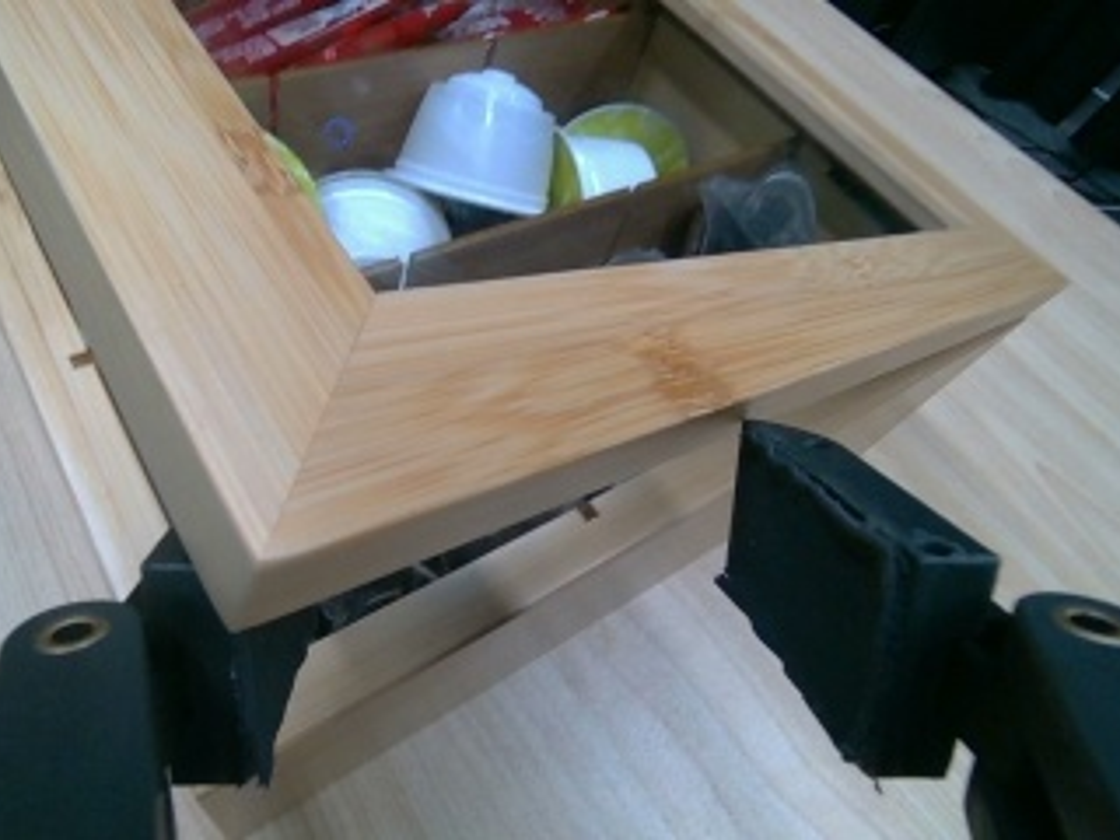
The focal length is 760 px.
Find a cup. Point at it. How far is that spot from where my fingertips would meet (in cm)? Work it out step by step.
Where the fingertips would meet: at (521, 464), depth ≈ 11.2 cm
Cup: at (481, 141), depth ≈ 20.5 cm
Forward = object depth − fingertip depth = 20.5 − 11.2 = 9.3 cm
Right of the fingertips ≈ -0.3 cm
Down from the fingertips ≈ -8.1 cm
Distance = √(forward² + right² + down²) = √(9.3² + (-0.3)² + (-8.1)²) = 12.3 cm
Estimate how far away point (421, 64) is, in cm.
21.6
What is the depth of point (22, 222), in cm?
15.3
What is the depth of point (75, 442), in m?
0.130
